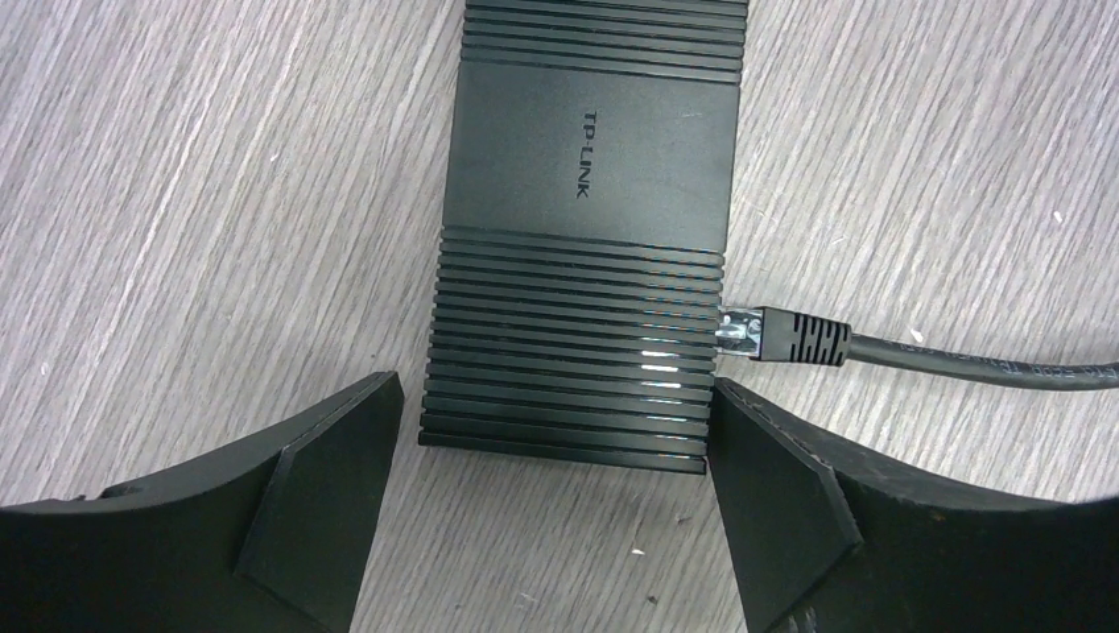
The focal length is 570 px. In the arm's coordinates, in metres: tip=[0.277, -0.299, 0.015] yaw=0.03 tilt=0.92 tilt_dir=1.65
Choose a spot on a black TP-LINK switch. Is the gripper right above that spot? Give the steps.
Black TP-LINK switch: at (593, 168)
Where the gripper would land: (547, 387)
Offset right in the image ≈ 0.012 m
Offset up in the image ≈ 0.051 m
Image right, in the arm's axes = (cos(yaw), sin(yaw)) = (cos(0.03), sin(0.03)) = (1.000, 0.030)
Image up, in the arm's axes = (-sin(yaw), cos(yaw)) = (-0.030, 1.000)
Move = offset right · image right + offset up · image up = 0.012 · (1.000, 0.030) + 0.051 · (-0.030, 1.000) = (0.010, 0.051) m
New position = tip + move = (0.277, -0.299) + (0.010, 0.051) = (0.287, -0.248) m
Length of the move = √(0.010² + 0.051²) = 0.052 m
Lined up (within 0.02 m)? 0.052 ≥ 0.02, so no
